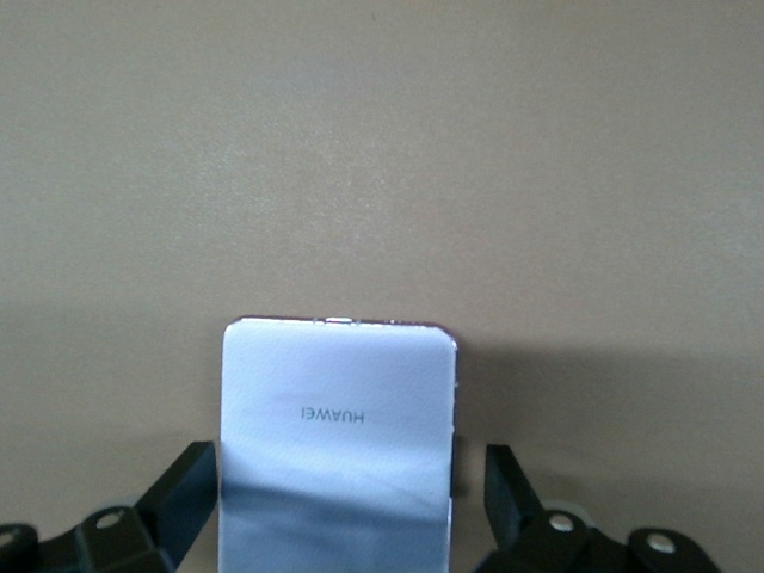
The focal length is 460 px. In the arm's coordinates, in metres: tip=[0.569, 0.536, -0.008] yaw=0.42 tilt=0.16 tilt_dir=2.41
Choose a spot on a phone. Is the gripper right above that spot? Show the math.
Phone: at (339, 419)
Going straight down, the gripper lands at: (354, 456)
Gap right in the image ≈ -0.002 m
Gap up in the image ≈ 0.018 m
Image right, in the arm's axes = (cos(yaw), sin(yaw)) = (cos(0.42), sin(0.42)) = (0.913, 0.408)
Image up, in the arm's axes = (-sin(yaw), cos(yaw)) = (-0.408, 0.913)
Move = gap right × image right + gap up × image up = -0.002 × (0.913, 0.408) + 0.018 × (-0.408, 0.913) = (-0.009, 0.016) m
Goal = tip + move = (0.569, 0.536) + (-0.009, 0.016) = (0.560, 0.552) m
Length of the move = √((-0.009)² + 0.016²) = 0.018 m
Lined up (within 0.02 m)? 0.018 < 0.02, so yes
